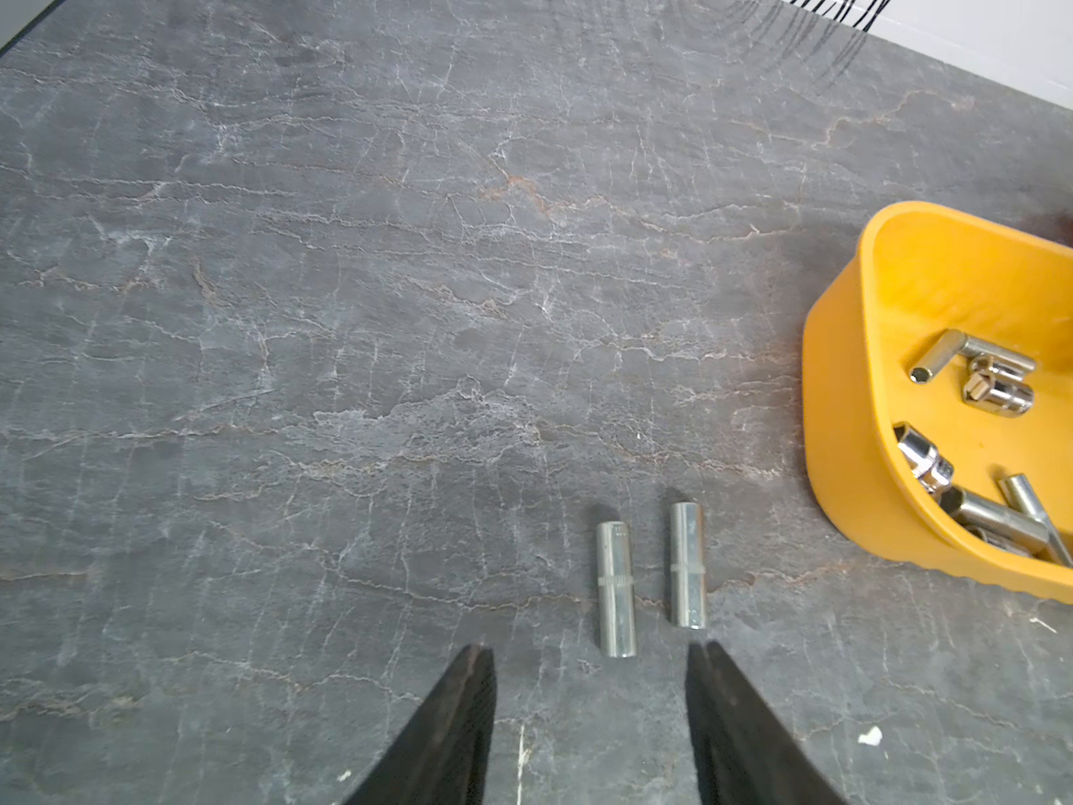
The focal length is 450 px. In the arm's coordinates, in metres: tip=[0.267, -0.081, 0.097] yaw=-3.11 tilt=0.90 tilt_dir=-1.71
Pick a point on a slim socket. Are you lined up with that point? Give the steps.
Slim socket: pixel (685, 512)
Spot straight below the gripper: (539, 641)
Gap right in the image ≈ 0.061 m
Gap up in the image ≈ 0.047 m
Image right, in the arm's axes = (cos(yaw), sin(yaw)) = (cos(-3.11), sin(-3.11)) = (-1.000, -0.032)
Image up, in the arm's axes = (-sin(yaw), cos(yaw)) = (0.032, -1.000)
Move = gap right · image right + gap up · image up = 0.061 · (-1.000, -0.032) + 0.047 · (0.032, -1.000) = (-0.059, -0.049) m
New position = tip + move = (0.267, -0.081) + (-0.059, -0.049) = (0.208, -0.130) m
Distance to move = √((-0.059)² + (-0.049)²) = 0.077 m
Lined up (within 0.02 m)? 0.077 ≥ 0.02, so no
